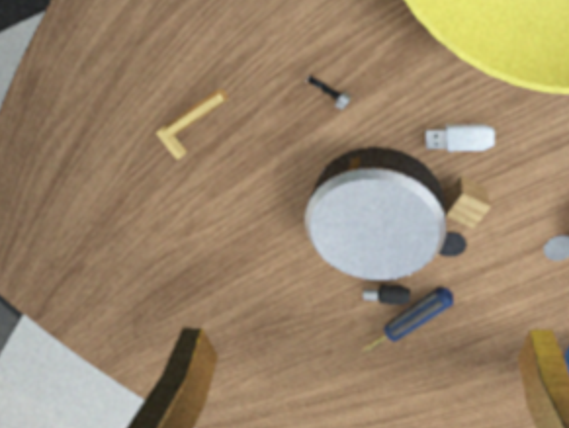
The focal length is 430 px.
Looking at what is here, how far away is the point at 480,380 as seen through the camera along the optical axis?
1.221ft

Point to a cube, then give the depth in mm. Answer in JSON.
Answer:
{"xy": [466, 202], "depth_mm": 233}

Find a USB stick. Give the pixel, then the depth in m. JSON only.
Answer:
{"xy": [460, 137], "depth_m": 0.222}

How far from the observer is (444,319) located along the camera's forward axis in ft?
1.075

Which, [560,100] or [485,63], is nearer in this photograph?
[485,63]

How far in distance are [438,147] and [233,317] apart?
250 millimetres

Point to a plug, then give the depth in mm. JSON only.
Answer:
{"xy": [386, 294], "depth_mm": 306}

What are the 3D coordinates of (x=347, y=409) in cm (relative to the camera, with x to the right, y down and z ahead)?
(6.7, 23.0, 46.2)

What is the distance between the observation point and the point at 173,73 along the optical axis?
0.254 m

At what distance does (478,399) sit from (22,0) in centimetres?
96.4

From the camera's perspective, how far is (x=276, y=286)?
0.350 metres

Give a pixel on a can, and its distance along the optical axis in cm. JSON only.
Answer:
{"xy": [376, 214], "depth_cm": 23.7}

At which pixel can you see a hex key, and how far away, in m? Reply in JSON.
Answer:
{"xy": [188, 120], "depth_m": 0.262}

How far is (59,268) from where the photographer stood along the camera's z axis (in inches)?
16.47

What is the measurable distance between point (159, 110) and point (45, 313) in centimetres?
37.1

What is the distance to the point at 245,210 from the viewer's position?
1.007 feet

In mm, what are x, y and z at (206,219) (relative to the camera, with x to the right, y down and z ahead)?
(-60, 4, 322)

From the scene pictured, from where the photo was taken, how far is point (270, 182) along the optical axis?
28.7 centimetres

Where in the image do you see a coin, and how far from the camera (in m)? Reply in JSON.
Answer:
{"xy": [452, 245], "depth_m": 0.277}

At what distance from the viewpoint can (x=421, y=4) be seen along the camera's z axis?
16.3 centimetres

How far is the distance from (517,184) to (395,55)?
0.111 meters
